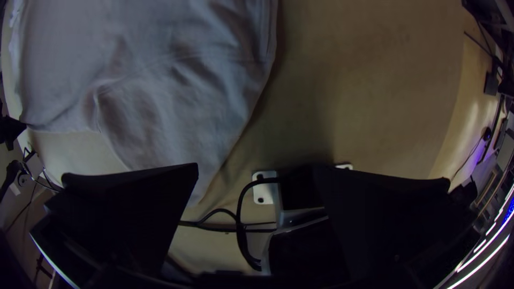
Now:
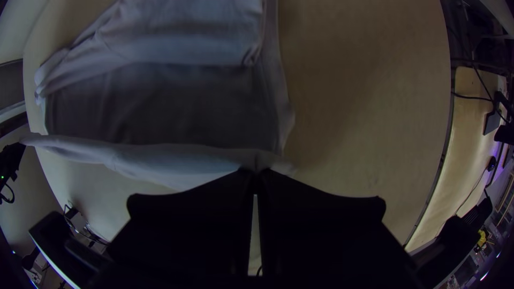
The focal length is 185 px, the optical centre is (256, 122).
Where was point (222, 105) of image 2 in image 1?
out of view
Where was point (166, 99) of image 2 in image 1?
out of view
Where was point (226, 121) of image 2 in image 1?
out of view
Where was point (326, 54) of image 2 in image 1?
out of view
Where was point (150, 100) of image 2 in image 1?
out of view
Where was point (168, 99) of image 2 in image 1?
out of view
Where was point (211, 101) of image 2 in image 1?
out of view
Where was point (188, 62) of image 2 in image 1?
out of view
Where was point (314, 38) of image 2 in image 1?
out of view
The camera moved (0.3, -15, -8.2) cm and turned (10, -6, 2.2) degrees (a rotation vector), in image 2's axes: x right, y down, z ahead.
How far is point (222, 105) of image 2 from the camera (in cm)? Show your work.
Match in image 1: out of view, so can't triangulate
Depth ~ 17.5 cm
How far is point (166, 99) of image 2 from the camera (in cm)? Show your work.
Match in image 1: out of view, so can't triangulate
Depth ~ 17.8 cm
